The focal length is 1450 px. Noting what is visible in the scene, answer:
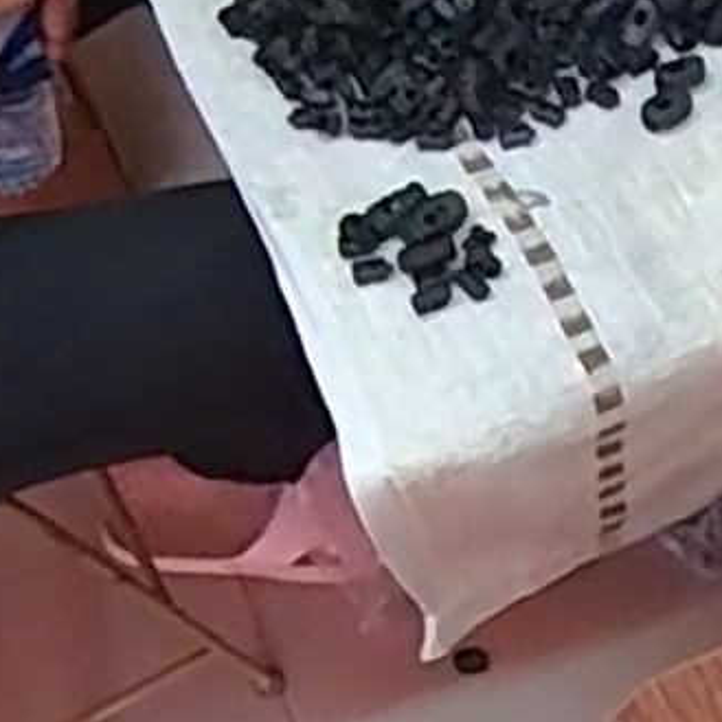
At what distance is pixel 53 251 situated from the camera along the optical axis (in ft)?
2.27

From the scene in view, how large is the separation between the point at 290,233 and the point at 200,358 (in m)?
0.13

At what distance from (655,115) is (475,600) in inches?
8.54

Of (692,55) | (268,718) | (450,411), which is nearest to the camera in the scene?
(450,411)

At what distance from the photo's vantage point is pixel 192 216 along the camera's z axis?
69.9cm

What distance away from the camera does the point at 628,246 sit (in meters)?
0.56

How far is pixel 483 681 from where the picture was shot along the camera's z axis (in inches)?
38.68

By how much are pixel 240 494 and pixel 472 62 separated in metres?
0.48

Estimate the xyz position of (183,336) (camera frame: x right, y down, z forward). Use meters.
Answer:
(-0.082, -0.012, 0.693)

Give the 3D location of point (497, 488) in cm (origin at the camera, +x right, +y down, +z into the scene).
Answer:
(5.1, 4.7, 54.2)

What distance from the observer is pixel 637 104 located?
58.6cm

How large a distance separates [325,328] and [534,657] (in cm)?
48.7

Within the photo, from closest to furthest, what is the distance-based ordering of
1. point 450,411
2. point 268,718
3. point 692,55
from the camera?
point 450,411 < point 692,55 < point 268,718

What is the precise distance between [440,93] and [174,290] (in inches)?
6.77

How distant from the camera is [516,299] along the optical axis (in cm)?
54.9

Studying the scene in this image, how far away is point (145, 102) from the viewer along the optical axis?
1.16m

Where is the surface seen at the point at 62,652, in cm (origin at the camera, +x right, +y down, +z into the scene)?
(-19.6, 19.4, 101.2)

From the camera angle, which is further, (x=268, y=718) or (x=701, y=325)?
(x=268, y=718)

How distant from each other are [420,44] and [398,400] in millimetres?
163

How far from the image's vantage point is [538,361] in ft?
1.75

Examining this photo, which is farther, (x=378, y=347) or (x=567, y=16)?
(x=567, y=16)

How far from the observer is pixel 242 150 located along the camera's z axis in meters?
0.61

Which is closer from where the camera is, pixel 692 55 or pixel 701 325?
pixel 701 325
